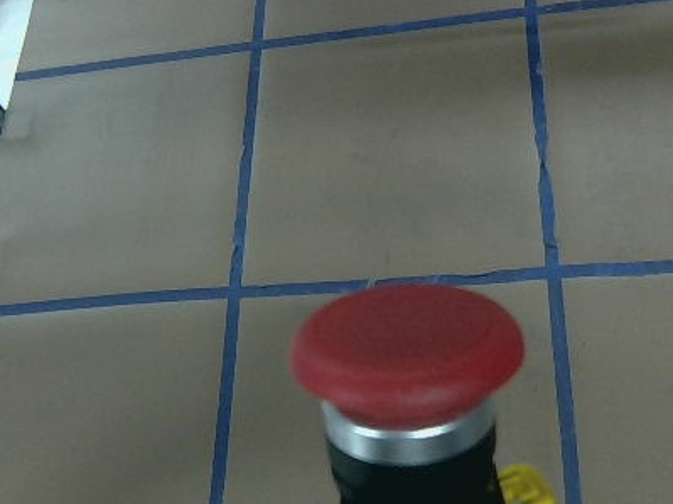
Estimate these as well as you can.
1. What distance separates the button near (407, 359) from the camera?
5.0 in.
2. Looking at this photo, what's the depth of the point at (123, 203)?
26.2 in.
3. need distance the point at (123, 203) to the button near (407, 359)
22.7 in.
4. If I'm looking through this camera, how far away is the point at (43, 474)?
22.7 in.
5. Range to the point at (231, 103)?
27.0 in.
6. The point at (107, 415) from the point at (414, 32), distance?
15.8 in.
